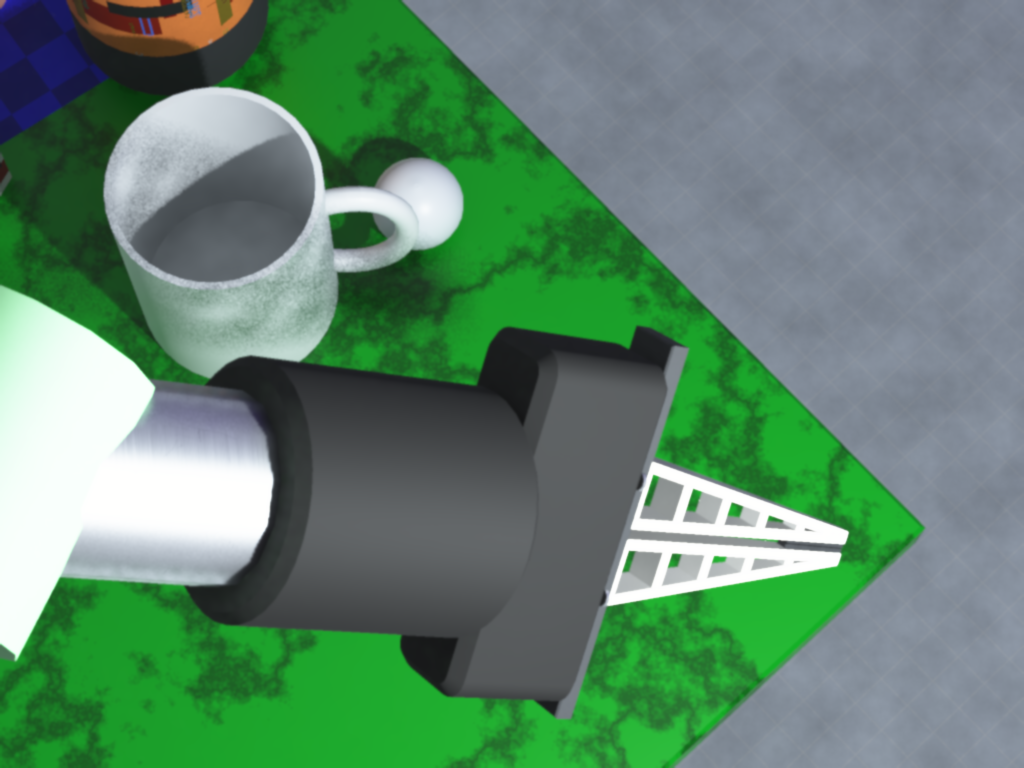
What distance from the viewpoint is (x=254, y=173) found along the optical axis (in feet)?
3.353

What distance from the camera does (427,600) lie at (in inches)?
23.31

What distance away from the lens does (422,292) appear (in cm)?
104.6

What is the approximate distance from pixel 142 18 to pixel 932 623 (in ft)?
3.517

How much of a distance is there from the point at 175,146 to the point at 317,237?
8.1 cm

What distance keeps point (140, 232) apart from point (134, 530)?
477 mm

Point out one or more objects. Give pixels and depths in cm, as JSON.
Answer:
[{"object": "ball", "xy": [425, 199], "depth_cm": 101.7}]

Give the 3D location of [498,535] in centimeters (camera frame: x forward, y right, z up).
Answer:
(59.4, -0.3, -3.8)

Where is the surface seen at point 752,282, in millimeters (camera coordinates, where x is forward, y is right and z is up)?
(1978, 199, 84)

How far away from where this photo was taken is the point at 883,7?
6.756 feet

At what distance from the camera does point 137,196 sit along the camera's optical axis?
0.985 meters

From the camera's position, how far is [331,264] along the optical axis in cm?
100.1

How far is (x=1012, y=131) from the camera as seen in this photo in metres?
2.025

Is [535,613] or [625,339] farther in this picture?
[625,339]

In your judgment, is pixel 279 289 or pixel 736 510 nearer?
pixel 279 289

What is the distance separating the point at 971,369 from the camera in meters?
1.958

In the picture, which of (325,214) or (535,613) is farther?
(325,214)

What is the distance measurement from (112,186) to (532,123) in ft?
3.628
